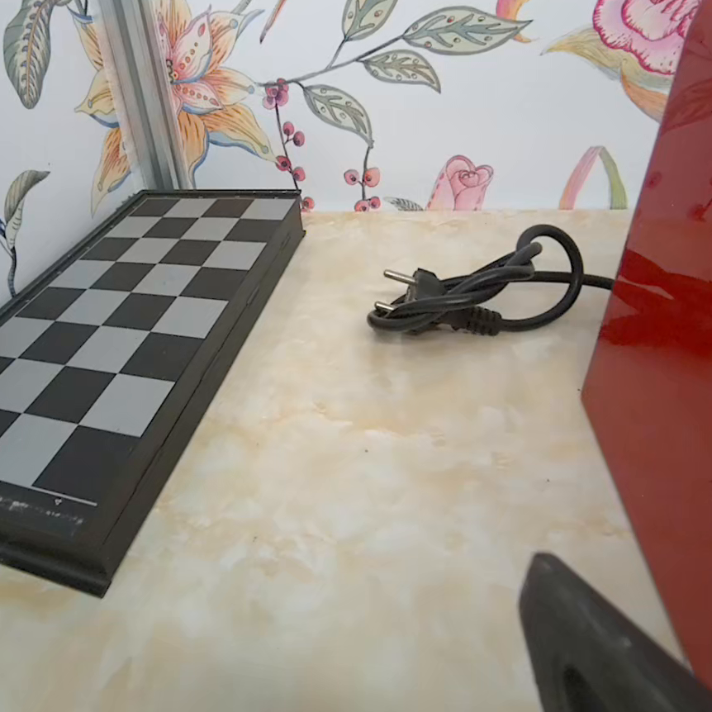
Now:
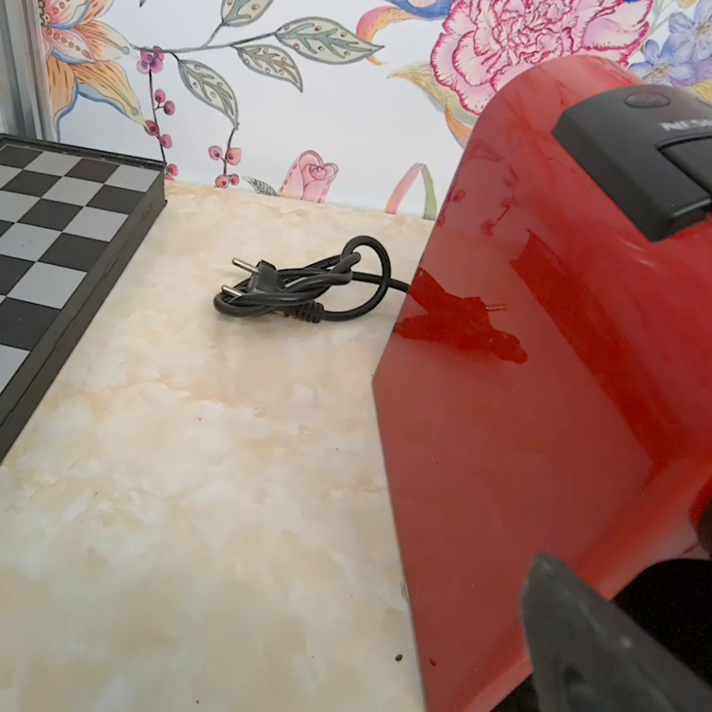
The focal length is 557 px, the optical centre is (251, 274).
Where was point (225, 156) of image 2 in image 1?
[363, 179]
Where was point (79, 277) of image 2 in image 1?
[221, 307]
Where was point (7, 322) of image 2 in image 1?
[152, 356]
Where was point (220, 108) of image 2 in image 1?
[351, 129]
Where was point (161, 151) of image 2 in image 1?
[295, 184]
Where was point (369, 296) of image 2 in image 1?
[558, 297]
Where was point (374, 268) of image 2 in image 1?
[560, 264]
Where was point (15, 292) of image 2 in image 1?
[159, 327]
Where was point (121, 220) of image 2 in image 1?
[260, 249]
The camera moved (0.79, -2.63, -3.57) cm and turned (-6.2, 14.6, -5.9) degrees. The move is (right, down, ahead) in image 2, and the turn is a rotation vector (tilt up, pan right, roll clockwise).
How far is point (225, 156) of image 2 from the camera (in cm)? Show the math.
Same point in image 1: (363, 179)
Lens distortion: small, but non-square pixels can throw off triangulation
Depth by eye ≈ 55.5 cm
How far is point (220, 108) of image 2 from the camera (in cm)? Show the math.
Same point in image 1: (351, 129)
Lens distortion: small, but non-square pixels can throw off triangulation
Depth by eye ≈ 52.9 cm
